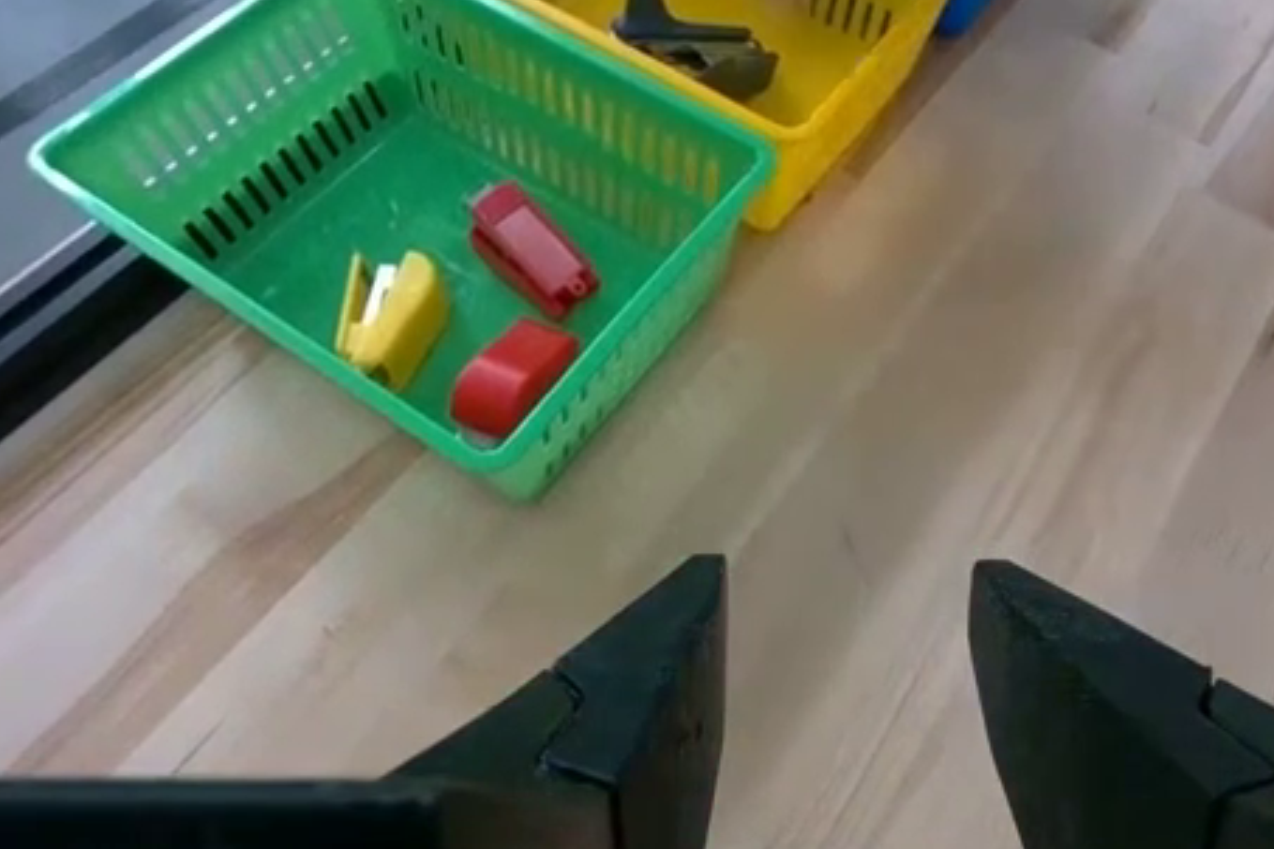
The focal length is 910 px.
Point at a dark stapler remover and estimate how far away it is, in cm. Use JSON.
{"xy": [698, 49], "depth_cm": 29.7}
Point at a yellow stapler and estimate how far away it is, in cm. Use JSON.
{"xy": [392, 310], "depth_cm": 24.8}
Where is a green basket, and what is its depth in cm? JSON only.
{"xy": [288, 113], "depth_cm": 26.7}
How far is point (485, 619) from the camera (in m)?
0.232
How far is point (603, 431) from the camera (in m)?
0.258
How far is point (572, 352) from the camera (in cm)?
25.1
